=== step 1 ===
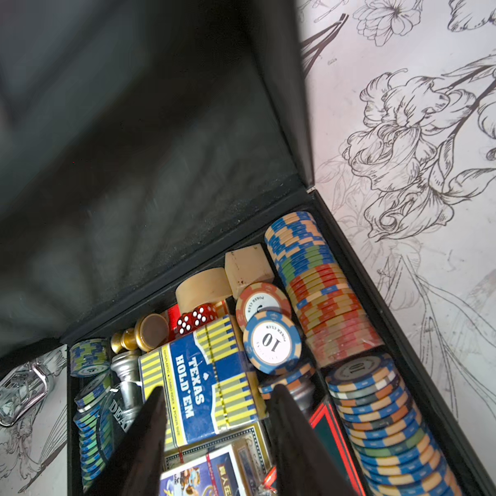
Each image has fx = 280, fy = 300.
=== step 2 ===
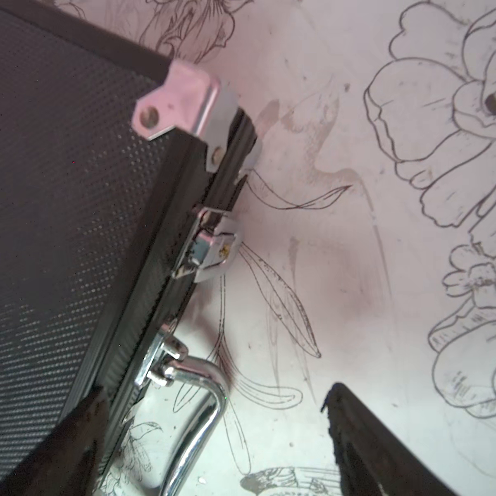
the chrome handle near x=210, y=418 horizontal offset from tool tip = 0.5 cm to the left
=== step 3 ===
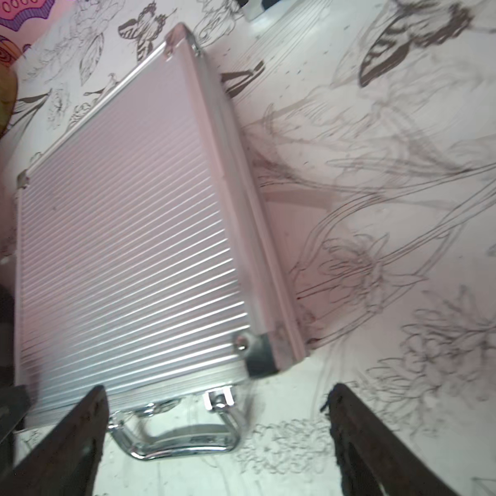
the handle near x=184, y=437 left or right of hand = Left
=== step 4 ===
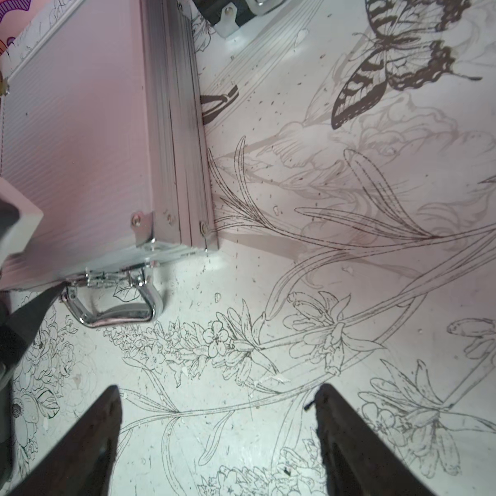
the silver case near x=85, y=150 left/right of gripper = Left
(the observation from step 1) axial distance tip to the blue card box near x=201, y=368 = 7.9 cm
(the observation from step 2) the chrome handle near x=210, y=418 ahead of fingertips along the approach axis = 2.7 cm
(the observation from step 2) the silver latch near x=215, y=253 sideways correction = 0.2 cm to the left
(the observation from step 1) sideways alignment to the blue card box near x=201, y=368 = 1.2 cm to the left
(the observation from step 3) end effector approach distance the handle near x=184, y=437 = 5.6 cm
